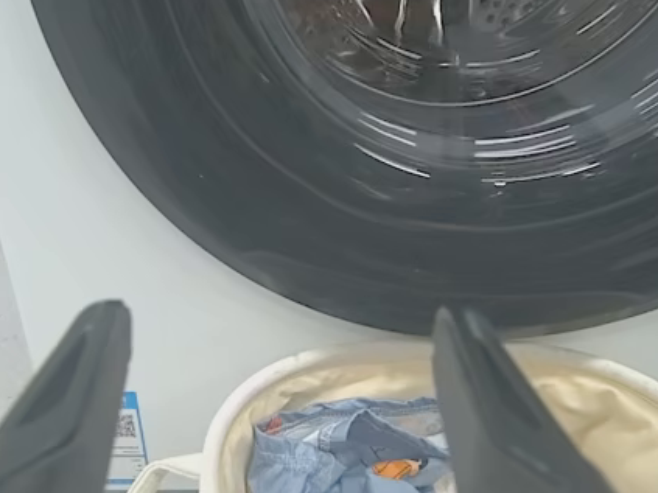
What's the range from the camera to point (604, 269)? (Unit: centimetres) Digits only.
44.5
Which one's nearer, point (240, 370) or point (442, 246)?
point (442, 246)
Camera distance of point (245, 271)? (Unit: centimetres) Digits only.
45.0
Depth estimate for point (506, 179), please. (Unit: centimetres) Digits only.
44.7
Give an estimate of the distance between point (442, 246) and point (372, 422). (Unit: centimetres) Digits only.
11.9
